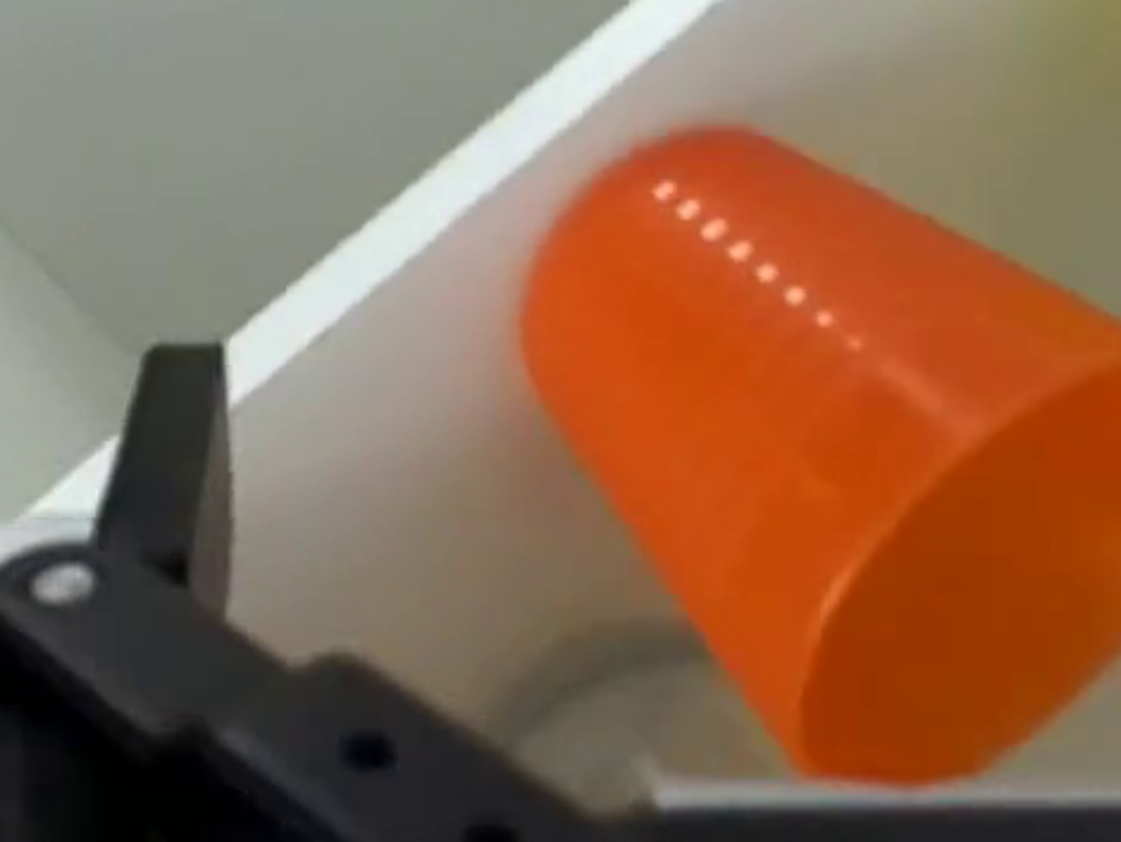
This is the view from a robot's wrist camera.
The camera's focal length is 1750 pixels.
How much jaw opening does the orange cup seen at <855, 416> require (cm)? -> 6.5
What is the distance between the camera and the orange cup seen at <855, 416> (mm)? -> 217
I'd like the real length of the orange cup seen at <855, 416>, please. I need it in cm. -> 9.8
